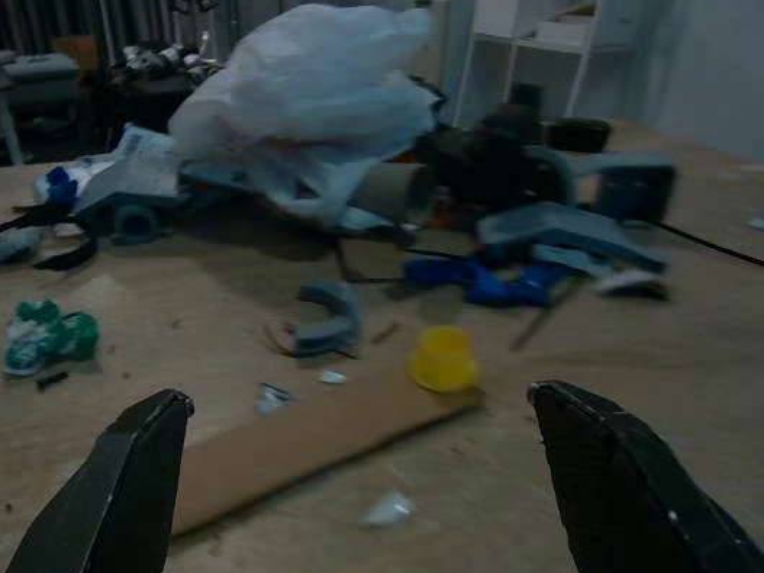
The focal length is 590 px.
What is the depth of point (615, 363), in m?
0.302
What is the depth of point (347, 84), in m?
0.395
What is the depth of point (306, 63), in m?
0.391
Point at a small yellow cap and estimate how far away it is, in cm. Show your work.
Position in the image: (444, 359)
Opposite edges: (409, 359), (476, 359)
Size in pixels = 476 - 409 = 67 px
Real size: about 3.2 cm
Distance from the camera = focal length * real size / size in pixels = 590 * 3.2 / 67 = 28.2 cm
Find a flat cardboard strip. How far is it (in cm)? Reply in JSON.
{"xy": [315, 441], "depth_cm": 24.3}
